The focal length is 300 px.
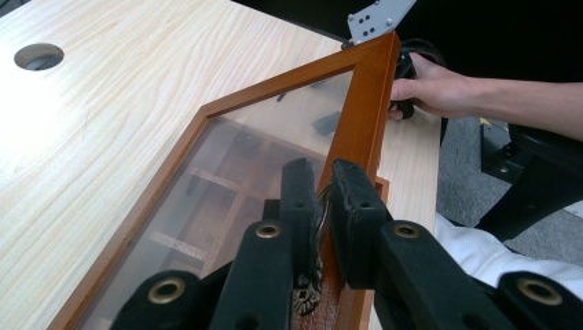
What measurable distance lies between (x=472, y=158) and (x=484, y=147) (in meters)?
0.10

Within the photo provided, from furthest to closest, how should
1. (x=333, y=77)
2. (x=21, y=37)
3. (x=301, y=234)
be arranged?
(x=21, y=37) → (x=333, y=77) → (x=301, y=234)

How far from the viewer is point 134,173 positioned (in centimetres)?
30.8

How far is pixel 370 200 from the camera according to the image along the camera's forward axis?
0.08 metres

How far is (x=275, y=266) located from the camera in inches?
2.42

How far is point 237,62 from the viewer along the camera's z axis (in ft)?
1.39

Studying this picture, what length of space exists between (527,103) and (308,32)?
324 mm

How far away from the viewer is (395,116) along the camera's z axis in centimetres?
39.2

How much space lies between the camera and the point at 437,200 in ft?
3.90

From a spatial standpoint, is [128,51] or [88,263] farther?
[128,51]

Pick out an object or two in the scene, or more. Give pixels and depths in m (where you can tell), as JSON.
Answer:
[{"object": "small brass clasp", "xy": [307, 300], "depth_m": 0.085}, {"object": "glass pane", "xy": [227, 165]}]

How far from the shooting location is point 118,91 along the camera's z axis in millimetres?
360

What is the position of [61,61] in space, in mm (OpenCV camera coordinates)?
(-295, -134, 379)

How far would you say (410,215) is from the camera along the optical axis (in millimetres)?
345

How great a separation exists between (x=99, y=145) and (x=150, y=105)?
0.242 ft

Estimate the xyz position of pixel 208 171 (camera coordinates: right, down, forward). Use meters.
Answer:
(-0.072, 0.005, 0.257)

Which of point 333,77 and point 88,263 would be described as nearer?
point 333,77

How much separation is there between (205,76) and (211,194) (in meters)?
0.22
